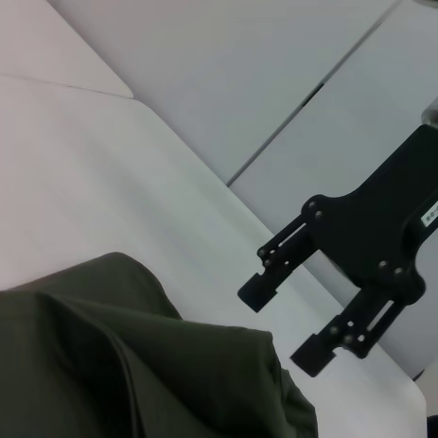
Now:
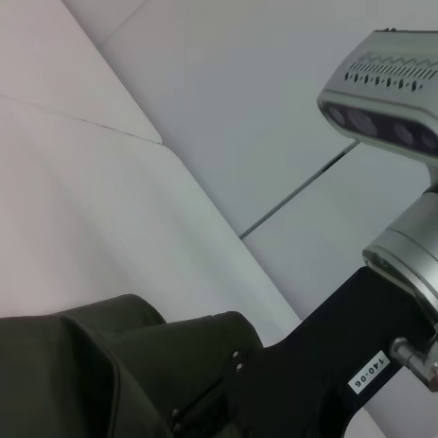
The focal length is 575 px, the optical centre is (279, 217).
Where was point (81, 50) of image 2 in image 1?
[35, 10]
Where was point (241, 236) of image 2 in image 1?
[228, 184]
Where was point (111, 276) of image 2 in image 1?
[94, 238]
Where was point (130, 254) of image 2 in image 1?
[112, 214]
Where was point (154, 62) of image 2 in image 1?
[113, 14]
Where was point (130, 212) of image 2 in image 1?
[107, 172]
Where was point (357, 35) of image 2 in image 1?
out of view
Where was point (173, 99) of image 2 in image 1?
[138, 50]
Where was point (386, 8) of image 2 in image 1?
out of view
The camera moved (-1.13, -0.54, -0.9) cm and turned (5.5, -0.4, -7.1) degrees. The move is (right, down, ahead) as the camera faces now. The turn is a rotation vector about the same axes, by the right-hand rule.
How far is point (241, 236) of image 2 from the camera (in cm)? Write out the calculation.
In image 1: (228, 184)
Lens distortion: small
Without the rotation = (228, 184) rotated by (-5.5, 0.4, 7.1) degrees = (233, 233)
Shift in x = 233 - 241 = -8 px, too small to triangulate
Depth by eye ≈ 84.3 cm
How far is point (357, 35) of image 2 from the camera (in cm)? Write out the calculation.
In image 1: out of view, so can't triangulate
Depth by eye ≈ 79.3 cm
